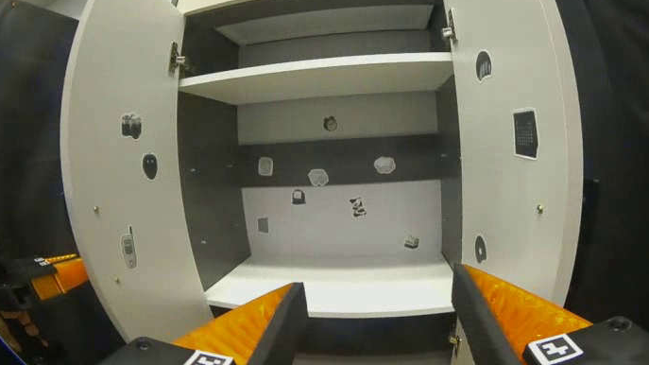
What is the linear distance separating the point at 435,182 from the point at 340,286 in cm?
30.9

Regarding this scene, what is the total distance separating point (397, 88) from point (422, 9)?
17.1 centimetres

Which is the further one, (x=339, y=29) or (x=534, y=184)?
(x=339, y=29)

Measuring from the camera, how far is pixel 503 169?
22.7 centimetres

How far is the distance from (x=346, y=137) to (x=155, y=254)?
0.441m

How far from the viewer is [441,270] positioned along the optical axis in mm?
535

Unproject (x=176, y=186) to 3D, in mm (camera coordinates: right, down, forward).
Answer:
(-225, 12, 419)

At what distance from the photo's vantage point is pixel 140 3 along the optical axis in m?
0.277

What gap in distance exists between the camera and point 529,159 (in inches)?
6.86

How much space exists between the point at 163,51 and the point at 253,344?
43.8 centimetres

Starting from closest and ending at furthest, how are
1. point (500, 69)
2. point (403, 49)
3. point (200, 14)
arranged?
point (500, 69) < point (200, 14) < point (403, 49)

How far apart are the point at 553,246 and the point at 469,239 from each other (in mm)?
198

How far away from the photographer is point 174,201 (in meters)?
0.412

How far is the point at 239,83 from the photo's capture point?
0.432 meters

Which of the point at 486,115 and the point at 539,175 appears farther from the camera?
the point at 486,115

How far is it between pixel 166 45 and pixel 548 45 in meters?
0.461

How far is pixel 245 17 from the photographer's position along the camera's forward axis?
0.421m

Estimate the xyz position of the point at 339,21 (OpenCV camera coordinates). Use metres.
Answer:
(0.018, -0.330, 0.476)

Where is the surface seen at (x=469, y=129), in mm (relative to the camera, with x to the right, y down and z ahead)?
(166, -68, 312)

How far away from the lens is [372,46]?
550 millimetres

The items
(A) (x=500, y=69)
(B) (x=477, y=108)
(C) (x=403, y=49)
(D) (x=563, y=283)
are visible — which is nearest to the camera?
(D) (x=563, y=283)

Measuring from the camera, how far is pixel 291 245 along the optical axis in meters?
0.672

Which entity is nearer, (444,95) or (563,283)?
(563,283)
